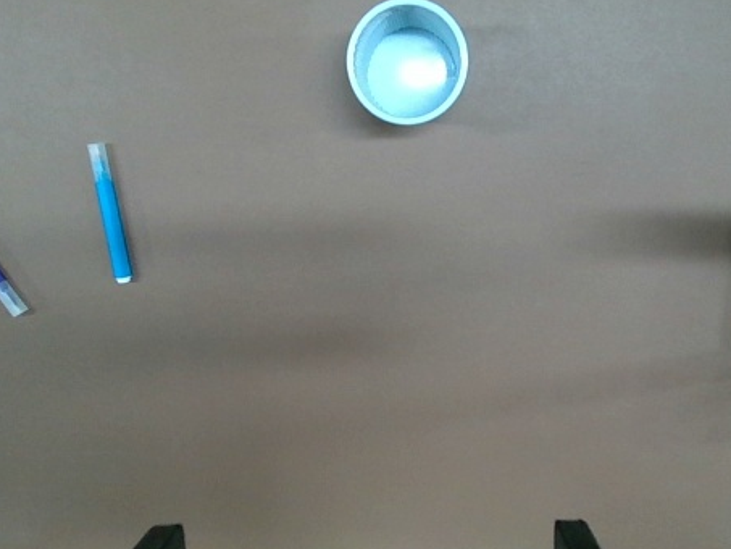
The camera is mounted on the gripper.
Between the spot at pixel (638,8) and the spot at pixel (15,331), the one lying at greater depth is the spot at pixel (15,331).
The camera is separated from the spot at pixel (179,10) by 56.9 cm.
From the look of it, the spot at pixel (670,184) is 55.8 cm from the camera.
